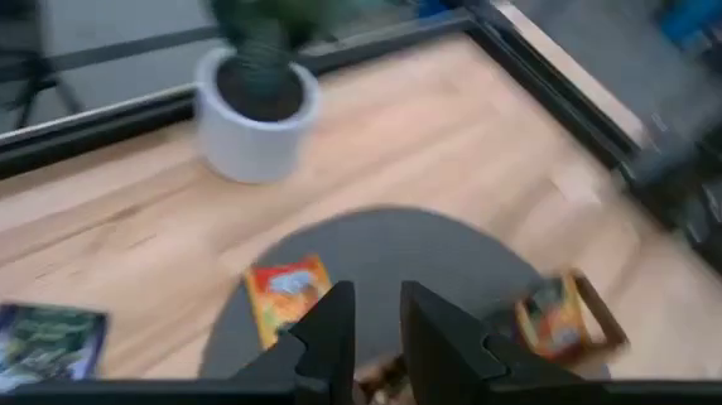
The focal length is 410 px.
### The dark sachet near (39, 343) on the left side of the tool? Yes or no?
Yes.

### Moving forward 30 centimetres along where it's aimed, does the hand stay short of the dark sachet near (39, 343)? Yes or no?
No.

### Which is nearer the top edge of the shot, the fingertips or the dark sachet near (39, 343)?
The fingertips.

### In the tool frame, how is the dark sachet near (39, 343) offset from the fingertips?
19.8 centimetres left, then 9.6 centimetres down, then 11.5 centimetres forward.

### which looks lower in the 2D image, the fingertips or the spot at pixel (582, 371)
The spot at pixel (582, 371).

